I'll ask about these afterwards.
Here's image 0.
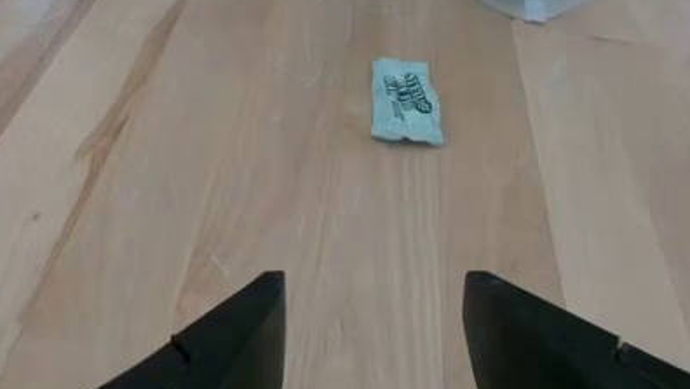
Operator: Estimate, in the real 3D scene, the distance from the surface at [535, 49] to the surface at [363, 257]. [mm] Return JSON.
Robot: {"result_mm": 183}
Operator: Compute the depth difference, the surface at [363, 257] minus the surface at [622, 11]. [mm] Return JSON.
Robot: {"result_mm": -151}
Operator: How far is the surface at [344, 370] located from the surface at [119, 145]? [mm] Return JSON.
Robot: {"result_mm": 134}
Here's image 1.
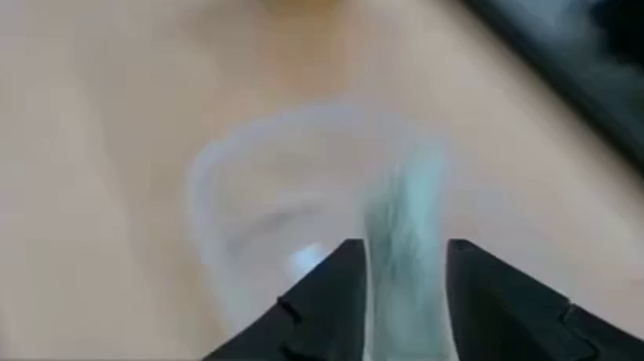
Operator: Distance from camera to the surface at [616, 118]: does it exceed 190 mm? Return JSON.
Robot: {"result": true}
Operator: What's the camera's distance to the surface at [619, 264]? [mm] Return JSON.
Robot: {"result_mm": 246}
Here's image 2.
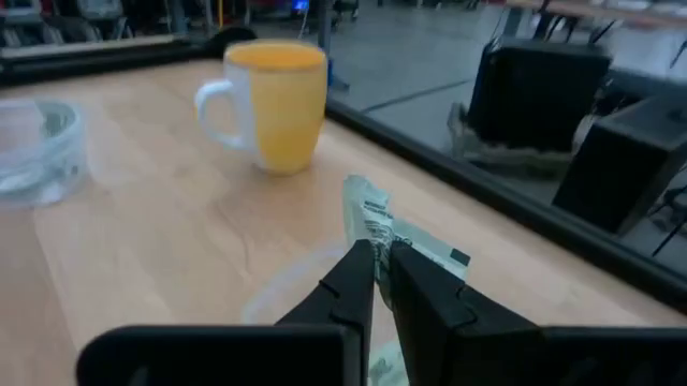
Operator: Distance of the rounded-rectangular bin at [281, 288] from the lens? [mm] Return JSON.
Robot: {"result_mm": 232}
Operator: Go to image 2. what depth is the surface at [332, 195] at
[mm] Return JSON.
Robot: {"result_mm": 318}
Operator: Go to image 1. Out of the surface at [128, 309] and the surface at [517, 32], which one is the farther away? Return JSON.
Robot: {"result": "surface at [517, 32]"}
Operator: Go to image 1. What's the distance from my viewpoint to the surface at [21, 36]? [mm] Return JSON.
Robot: {"result_mm": 251}
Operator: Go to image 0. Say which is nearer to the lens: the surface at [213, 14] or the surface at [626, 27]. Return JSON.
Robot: {"result": "surface at [213, 14]"}
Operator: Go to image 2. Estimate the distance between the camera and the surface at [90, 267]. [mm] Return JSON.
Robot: {"result_mm": 231}
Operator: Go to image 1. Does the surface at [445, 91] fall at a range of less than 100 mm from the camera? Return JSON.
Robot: {"result": false}
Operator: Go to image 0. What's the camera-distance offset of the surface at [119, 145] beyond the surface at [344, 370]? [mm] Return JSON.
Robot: {"result_mm": 47}
